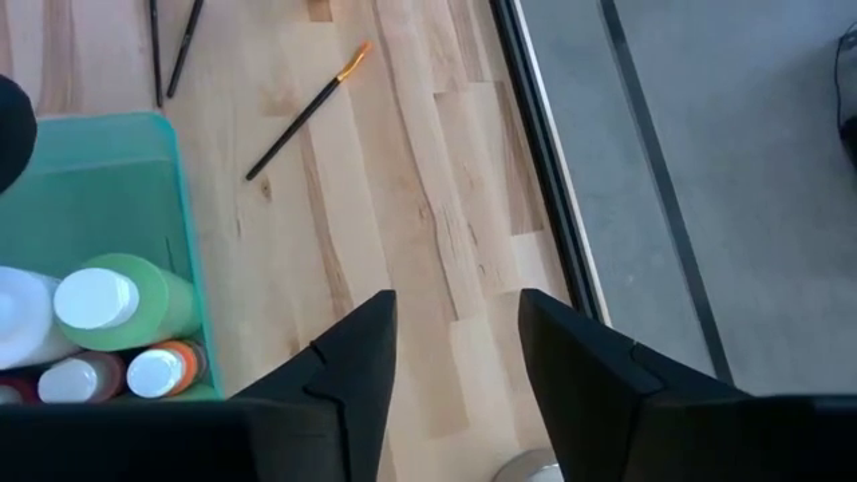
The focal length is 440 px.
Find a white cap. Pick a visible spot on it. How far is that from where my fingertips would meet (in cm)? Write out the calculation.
Where the fingertips would meet: pixel (468, 312), depth ≈ 10.9 cm
White cap: pixel (97, 296), depth ≈ 19.5 cm
Forward = object depth - fingertip depth = 19.5 - 10.9 = 8.6 cm
Right of the fingertips ≈ -15.9 cm
Down from the fingertips ≈ 0.8 cm
Straight-line distance = √(forward² + right² + down²) = √(8.6² + (-15.9)² + 0.8²) = 18.1 cm
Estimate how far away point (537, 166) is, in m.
0.47
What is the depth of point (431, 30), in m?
0.47
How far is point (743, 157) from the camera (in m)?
1.83
